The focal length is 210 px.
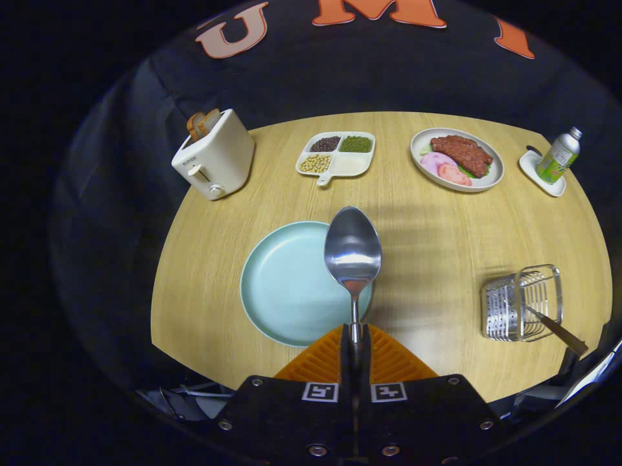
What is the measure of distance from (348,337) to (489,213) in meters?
0.35

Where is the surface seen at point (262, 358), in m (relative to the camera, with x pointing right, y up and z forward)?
(-0.097, -0.239, 0.295)

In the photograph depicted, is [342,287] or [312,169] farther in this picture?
[312,169]

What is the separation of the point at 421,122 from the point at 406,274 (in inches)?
19.19

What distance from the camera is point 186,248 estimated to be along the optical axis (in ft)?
1.56

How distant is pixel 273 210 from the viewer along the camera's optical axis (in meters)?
0.43

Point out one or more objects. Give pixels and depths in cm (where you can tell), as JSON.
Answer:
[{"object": "spoon", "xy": [352, 251], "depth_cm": 15.5}, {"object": "wire holder", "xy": [521, 302]}, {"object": "plate", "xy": [280, 284], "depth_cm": 33.6}]

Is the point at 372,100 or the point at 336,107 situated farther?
the point at 336,107

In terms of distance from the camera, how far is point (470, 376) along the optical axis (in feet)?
0.56

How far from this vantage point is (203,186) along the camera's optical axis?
1.460ft

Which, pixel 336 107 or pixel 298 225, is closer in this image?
pixel 298 225

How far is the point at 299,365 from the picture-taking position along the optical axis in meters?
0.09

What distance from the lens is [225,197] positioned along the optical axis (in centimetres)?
50.6

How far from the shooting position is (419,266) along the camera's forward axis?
0.936 ft

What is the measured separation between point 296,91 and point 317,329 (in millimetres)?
778

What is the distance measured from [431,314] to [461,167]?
33.5 cm

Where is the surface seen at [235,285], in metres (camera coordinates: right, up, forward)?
(-0.147, -0.109, 0.376)

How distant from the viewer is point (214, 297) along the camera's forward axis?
1.247 ft
